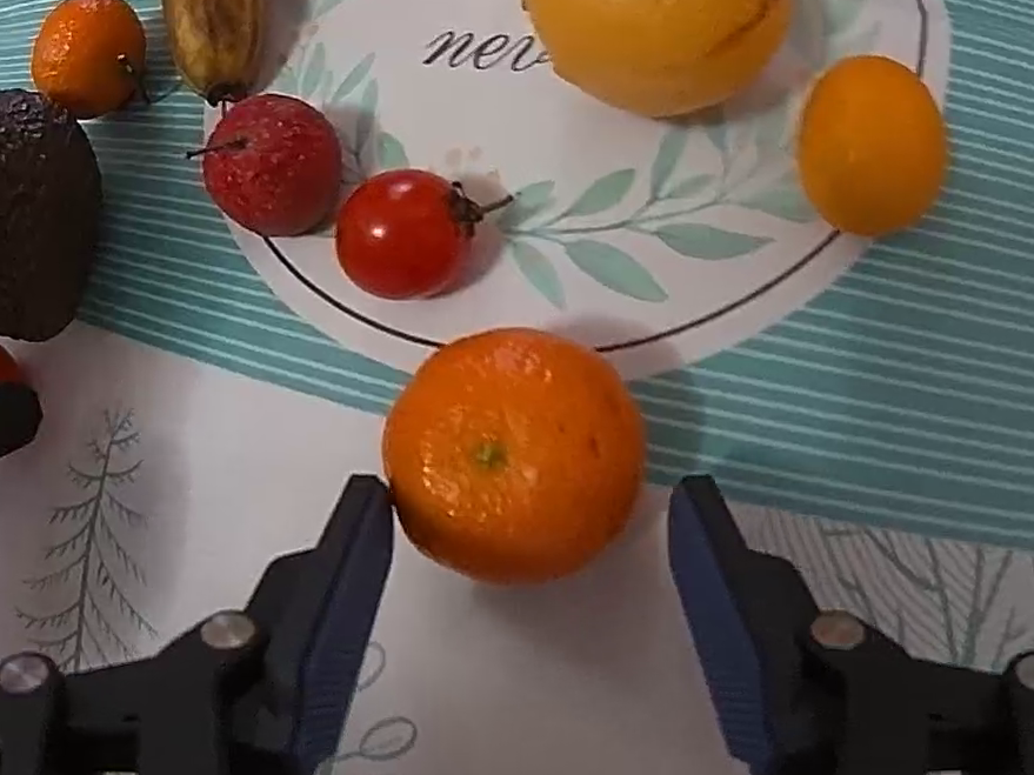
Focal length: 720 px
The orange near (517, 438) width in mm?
44 millimetres
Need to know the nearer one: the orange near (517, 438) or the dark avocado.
the orange
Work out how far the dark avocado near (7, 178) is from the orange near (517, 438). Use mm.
142 millimetres
